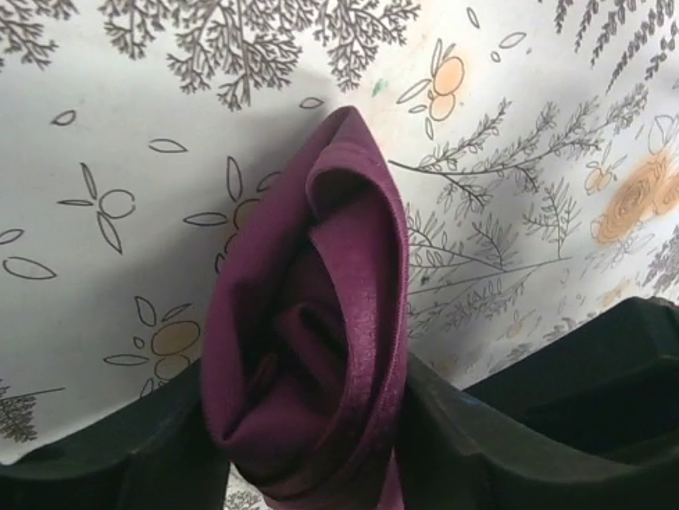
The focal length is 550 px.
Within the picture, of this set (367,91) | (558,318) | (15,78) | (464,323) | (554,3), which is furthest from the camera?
(558,318)

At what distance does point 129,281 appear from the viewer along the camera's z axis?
116mm

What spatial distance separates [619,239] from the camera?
10.56 inches

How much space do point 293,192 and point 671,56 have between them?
165 millimetres

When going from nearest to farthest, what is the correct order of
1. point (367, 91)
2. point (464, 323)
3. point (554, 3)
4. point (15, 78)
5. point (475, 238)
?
point (15, 78) < point (367, 91) < point (554, 3) < point (475, 238) < point (464, 323)

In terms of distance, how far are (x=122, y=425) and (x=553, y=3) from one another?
145mm

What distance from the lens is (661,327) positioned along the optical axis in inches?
6.09

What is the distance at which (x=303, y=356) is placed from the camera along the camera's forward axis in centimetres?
11.4

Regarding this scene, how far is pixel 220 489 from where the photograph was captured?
0.395ft

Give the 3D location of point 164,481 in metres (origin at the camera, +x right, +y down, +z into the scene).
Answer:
(-0.026, 0.033, 0.077)

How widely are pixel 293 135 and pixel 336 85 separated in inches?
0.56

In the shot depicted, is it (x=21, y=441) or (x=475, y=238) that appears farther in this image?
(x=475, y=238)

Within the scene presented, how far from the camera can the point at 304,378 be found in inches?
4.50

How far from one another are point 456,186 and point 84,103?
0.357 ft

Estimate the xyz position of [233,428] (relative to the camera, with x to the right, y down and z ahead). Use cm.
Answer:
(-2.1, 3.4, 10.3)

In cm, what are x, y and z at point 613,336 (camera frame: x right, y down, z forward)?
(7.9, 2.4, 15.9)

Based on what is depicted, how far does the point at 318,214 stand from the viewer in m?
0.111

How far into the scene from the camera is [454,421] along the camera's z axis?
0.089 m

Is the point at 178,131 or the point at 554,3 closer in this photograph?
the point at 178,131

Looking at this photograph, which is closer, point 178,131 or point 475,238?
point 178,131

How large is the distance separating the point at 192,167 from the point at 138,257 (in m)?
0.023

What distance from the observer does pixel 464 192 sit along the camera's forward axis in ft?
0.562

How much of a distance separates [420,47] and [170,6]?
0.198ft
